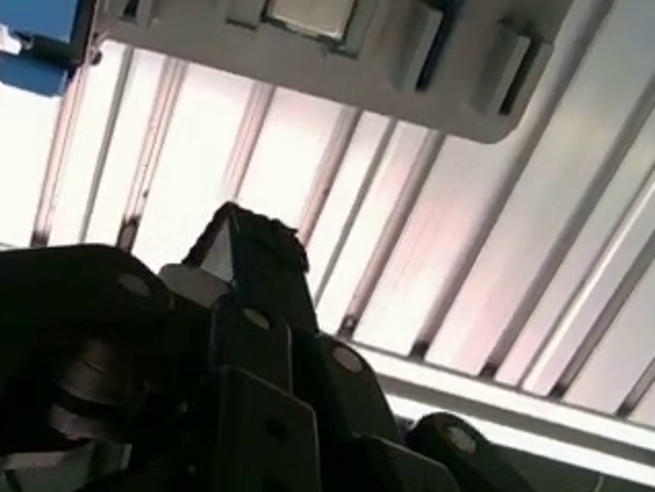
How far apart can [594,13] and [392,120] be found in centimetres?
9.1

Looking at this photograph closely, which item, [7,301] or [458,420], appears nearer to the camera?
[7,301]

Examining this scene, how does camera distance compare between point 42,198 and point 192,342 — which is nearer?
point 192,342

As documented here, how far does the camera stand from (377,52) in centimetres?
35.0

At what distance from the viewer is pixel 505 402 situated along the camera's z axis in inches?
17.76

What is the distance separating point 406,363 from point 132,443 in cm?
33.4

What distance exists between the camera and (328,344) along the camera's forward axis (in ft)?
0.436

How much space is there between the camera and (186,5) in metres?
0.334

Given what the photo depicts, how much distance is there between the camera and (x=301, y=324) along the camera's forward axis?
0.138m

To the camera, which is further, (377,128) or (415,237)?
(415,237)

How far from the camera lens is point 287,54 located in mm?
348

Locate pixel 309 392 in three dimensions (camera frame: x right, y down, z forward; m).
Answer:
(-0.003, 0.022, 0.122)

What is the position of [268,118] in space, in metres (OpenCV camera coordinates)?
(-0.027, -0.056, 0.370)

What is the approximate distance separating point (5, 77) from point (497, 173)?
25.6 centimetres

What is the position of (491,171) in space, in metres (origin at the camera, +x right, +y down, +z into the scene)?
(0.073, -0.033, 0.392)

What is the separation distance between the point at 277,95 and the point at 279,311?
0.789 feet

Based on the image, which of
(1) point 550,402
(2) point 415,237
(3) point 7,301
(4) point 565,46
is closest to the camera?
(3) point 7,301

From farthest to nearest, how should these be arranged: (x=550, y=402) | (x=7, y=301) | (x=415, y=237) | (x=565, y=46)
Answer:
(x=550, y=402)
(x=415, y=237)
(x=565, y=46)
(x=7, y=301)

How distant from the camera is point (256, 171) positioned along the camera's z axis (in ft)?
1.246

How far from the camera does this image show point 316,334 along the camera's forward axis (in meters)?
0.134

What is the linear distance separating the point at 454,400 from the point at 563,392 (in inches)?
2.28

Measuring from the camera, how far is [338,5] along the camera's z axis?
332mm

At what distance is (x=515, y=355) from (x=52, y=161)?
25.2 cm
